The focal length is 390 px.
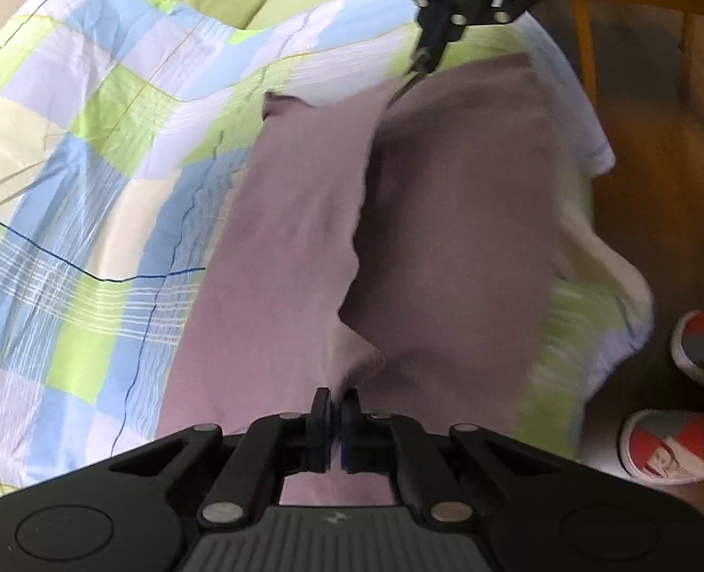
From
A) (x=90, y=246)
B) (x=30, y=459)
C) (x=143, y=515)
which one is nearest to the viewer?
(x=143, y=515)

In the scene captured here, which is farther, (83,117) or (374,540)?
(83,117)

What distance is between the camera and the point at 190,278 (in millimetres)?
350

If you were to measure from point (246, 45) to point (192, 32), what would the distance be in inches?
4.77

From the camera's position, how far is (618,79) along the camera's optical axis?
0.639m

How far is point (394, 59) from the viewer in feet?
1.055

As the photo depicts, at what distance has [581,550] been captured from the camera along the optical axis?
42 millimetres

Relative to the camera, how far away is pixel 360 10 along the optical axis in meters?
0.395

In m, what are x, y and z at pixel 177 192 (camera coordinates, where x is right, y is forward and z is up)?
(-0.208, 0.425, 0.115)

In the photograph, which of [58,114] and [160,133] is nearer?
[58,114]

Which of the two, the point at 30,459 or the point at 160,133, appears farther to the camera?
the point at 160,133

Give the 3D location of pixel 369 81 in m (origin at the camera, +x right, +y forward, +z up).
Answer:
(0.018, 0.325, 0.190)

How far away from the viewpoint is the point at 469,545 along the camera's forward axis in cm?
4.8

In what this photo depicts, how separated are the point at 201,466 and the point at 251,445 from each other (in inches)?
0.52

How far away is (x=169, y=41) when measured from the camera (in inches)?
20.09

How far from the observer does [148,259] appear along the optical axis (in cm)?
40.4

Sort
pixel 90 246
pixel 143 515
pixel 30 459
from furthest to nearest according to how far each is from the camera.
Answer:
pixel 90 246 → pixel 30 459 → pixel 143 515

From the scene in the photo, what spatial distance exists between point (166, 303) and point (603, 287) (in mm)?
370

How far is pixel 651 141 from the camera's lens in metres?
0.564

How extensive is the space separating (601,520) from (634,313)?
211mm

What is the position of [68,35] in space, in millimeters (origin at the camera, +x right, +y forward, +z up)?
(-412, 367, 384)

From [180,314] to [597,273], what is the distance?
0.338m

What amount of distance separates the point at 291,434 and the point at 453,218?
140 millimetres
